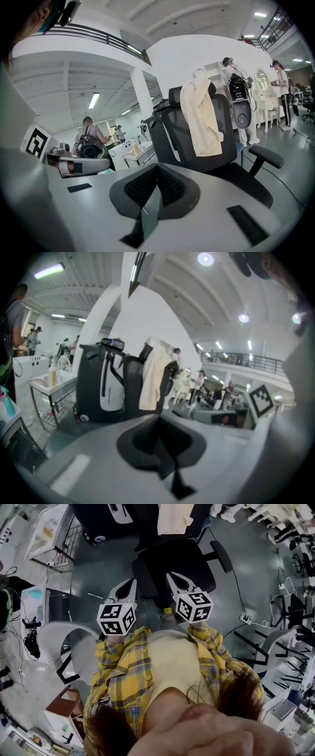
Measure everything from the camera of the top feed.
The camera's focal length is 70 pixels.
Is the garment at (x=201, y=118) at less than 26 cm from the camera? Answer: Nope.
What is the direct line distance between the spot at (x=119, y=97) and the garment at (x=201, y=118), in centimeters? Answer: Approx. 336 cm.
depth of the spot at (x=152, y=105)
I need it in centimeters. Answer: Approx. 173 cm.
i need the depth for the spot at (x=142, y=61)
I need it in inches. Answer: Approx. 69 in.
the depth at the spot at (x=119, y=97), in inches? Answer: Approx. 113 in.
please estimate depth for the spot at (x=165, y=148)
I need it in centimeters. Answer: Approx. 110 cm.
